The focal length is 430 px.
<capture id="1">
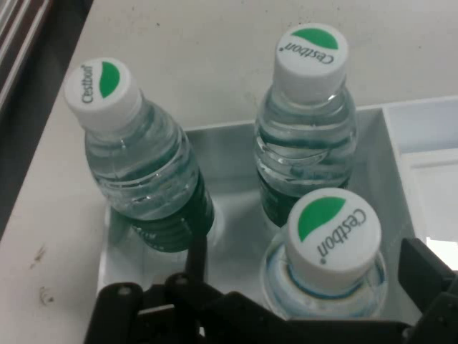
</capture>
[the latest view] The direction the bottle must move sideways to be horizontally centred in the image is left.
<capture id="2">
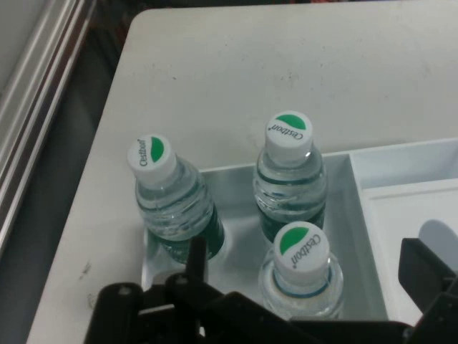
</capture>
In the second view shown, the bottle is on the right.
